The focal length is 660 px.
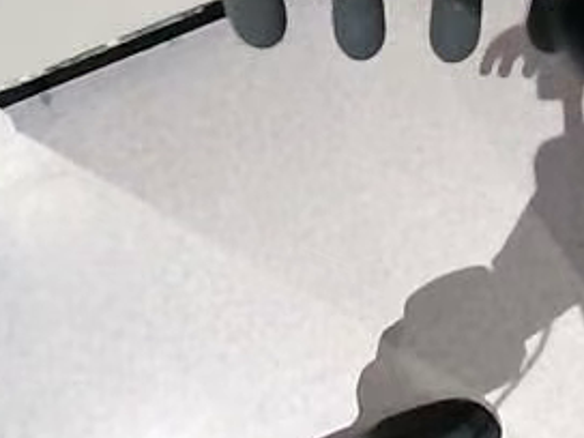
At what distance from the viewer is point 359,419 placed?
0.51m

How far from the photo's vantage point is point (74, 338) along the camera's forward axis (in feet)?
1.86

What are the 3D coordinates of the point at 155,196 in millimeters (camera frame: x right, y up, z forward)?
(-115, 18, 612)

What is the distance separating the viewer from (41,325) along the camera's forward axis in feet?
1.88

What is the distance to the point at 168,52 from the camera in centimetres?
67.3

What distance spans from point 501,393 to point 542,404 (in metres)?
0.03

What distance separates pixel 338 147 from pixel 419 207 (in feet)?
0.31

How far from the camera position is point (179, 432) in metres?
0.52

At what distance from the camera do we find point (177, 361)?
0.55 meters

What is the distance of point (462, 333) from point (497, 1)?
34.5 cm

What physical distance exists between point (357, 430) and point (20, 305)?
0.29m

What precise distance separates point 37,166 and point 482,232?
0.40 m

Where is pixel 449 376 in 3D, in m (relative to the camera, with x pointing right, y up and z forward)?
(0.127, -0.127, 0.509)

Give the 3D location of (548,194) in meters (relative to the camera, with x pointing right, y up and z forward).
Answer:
(0.228, 0.023, 0.559)

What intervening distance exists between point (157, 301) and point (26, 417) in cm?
12.7

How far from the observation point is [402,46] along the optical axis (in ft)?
2.13

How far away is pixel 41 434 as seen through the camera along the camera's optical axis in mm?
536

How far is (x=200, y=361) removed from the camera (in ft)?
1.78
